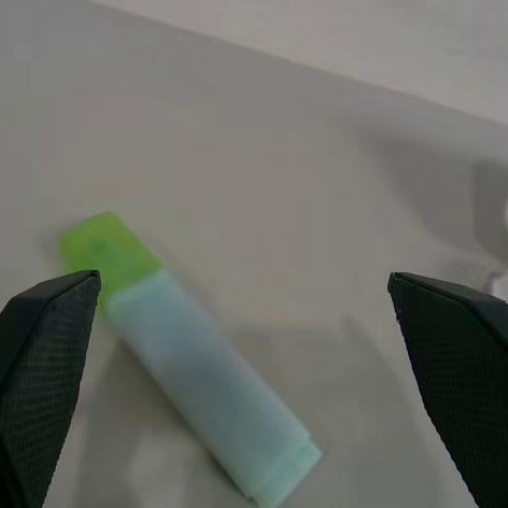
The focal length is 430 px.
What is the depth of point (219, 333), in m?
0.12
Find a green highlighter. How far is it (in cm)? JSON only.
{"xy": [255, 437], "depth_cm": 10.8}
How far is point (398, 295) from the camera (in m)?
0.10
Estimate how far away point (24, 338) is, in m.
0.07
